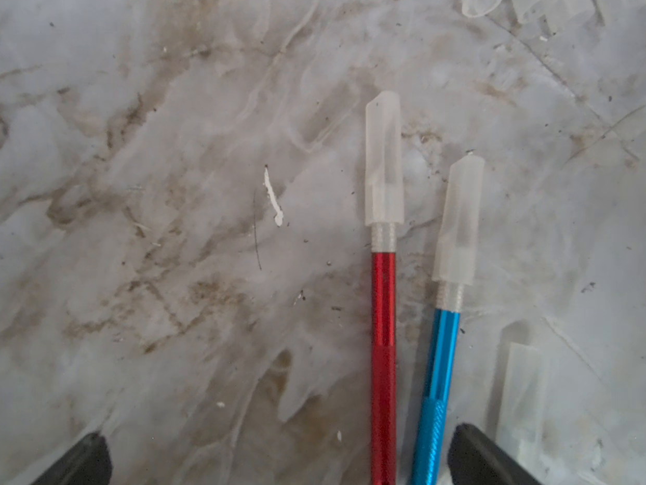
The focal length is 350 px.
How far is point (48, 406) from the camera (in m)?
0.11
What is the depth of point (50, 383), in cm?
10.6
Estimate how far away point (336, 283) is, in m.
0.12
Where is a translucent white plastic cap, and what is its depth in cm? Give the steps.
Location: (460, 219)
Edges: (452, 282), (469, 155)
Size in pixels = sqrt((469 - 452)**2 + (282 - 155)**2) = 128 px
Physical size ~ 4.1 cm
Distance = focal length * physical size / size in pixels = 350 * 4.1 / 128 = 11.2 cm
